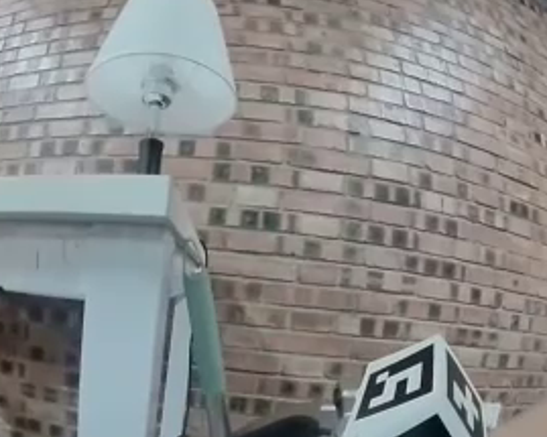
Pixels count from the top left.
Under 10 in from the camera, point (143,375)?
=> yes
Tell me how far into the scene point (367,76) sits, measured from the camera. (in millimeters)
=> 969 mm
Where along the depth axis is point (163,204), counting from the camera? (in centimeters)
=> 15.5 cm
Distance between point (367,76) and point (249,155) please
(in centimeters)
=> 45.7 cm
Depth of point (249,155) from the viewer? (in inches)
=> 33.0 in
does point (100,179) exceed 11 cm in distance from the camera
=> yes
